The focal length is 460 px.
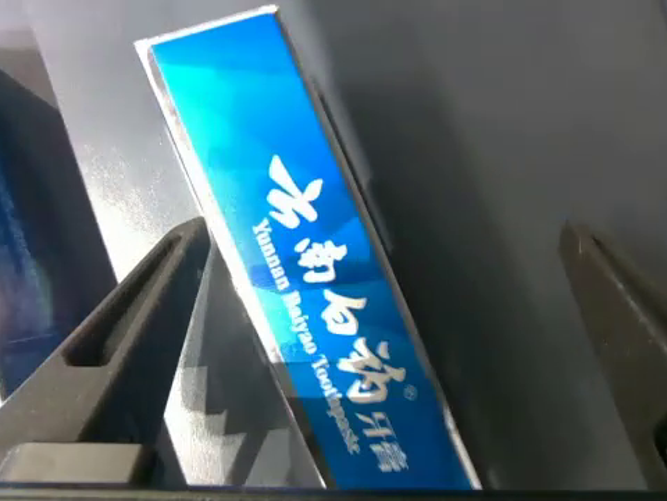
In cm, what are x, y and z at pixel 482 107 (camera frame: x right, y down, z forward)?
(5.8, -5.6, 17.7)

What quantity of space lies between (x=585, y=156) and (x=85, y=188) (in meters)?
0.185

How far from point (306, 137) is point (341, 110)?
0.211ft

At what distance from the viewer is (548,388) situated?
170 mm

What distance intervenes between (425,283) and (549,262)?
0.049 meters

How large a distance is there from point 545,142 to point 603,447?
118 mm

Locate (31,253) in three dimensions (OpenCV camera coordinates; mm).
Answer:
(-90, 1, 138)

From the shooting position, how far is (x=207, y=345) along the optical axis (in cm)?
14.2

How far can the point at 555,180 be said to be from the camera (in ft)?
0.584

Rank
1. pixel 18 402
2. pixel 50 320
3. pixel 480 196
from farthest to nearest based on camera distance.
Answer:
pixel 480 196 > pixel 50 320 > pixel 18 402

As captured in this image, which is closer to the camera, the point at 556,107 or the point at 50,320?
the point at 50,320

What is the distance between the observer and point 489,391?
169 mm

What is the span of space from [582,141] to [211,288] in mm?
154

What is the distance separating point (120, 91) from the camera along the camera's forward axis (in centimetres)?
15.2

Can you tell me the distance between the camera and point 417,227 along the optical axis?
0.170m

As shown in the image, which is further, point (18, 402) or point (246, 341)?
point (246, 341)

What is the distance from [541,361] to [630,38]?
13.9 centimetres

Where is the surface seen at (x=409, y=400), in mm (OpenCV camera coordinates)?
(18, 36, 110)

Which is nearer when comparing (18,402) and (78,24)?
(18,402)

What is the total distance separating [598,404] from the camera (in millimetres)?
169

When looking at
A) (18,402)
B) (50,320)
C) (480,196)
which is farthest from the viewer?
(480,196)

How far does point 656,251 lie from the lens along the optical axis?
18.1cm

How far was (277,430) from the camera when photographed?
0.467ft
